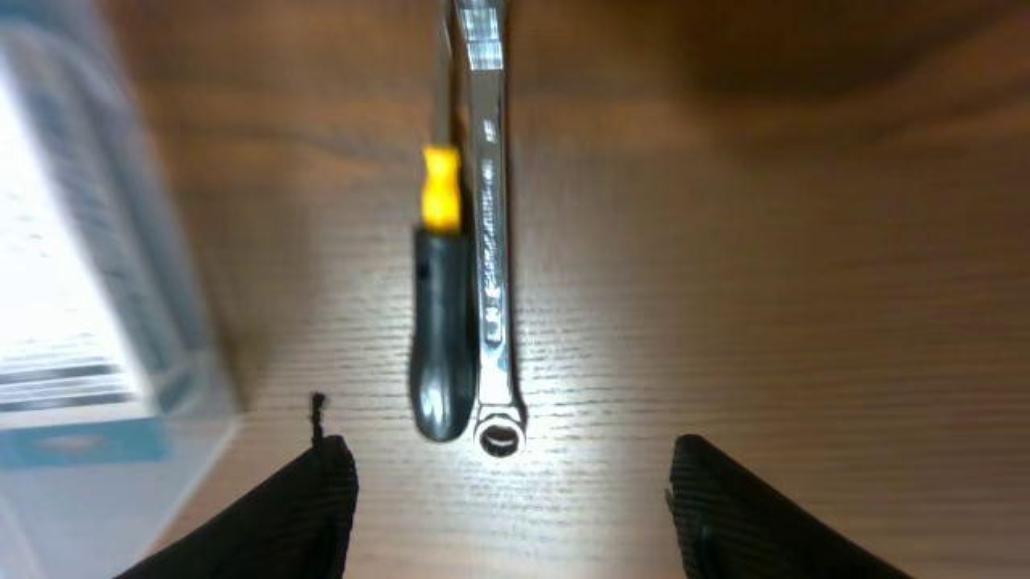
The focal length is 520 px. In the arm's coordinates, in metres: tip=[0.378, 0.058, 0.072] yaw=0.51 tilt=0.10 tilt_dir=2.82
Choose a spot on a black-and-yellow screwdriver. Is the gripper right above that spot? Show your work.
Black-and-yellow screwdriver: pixel (435, 306)
Spot straight below the gripper: (529, 305)
Gap right in the image: about -0.028 m
Gap up in the image: about 0.005 m
Image right, in the arm's axes = (cos(yaw), sin(yaw)) = (cos(0.51), sin(0.51)) = (0.873, 0.488)
Image up, in the arm's axes = (-sin(yaw), cos(yaw)) = (-0.488, 0.873)
Move = gap right * image right + gap up * image up = -0.028 * (0.873, 0.488) + 0.005 * (-0.488, 0.873) = (-0.027, -0.009) m
Target = tip + move = (0.378, 0.058) + (-0.027, -0.009) = (0.351, 0.049) m
Distance to move = sqrt((-0.027)^2 + (-0.009)^2) = 0.028 m
Lined up (within 0.02 m)? 0.028 >= 0.02, so no
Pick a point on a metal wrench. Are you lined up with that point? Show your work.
Metal wrench: pixel (488, 242)
Spot straight below the gripper: (529, 305)
Gap right in the image: about -0.012 m
Gap up in the image: about 0.023 m
Image right, in the arm's axes = (cos(yaw), sin(yaw)) = (cos(0.51), sin(0.51)) = (0.873, 0.488)
Image up, in the arm's axes = (-sin(yaw), cos(yaw)) = (-0.488, 0.873)
Move = gap right * image right + gap up * image up = -0.012 * (0.873, 0.488) + 0.023 * (-0.488, 0.873) = (-0.022, 0.014) m
Target = tip + move = (0.378, 0.058) + (-0.022, 0.014) = (0.356, 0.072) m
Distance to move = sqrt((-0.022)^2 + 0.014^2) = 0.026 m
Lined up (within 0.02 m)? 0.026 >= 0.02, so no
